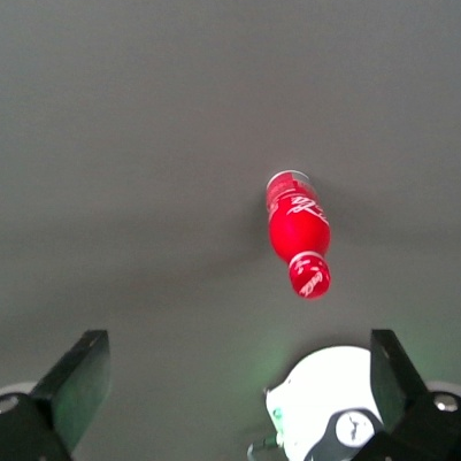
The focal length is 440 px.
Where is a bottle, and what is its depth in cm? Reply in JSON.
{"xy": [299, 231], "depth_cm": 35.4}
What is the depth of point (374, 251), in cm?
51.7
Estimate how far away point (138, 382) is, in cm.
56.3
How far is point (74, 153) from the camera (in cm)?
46.4
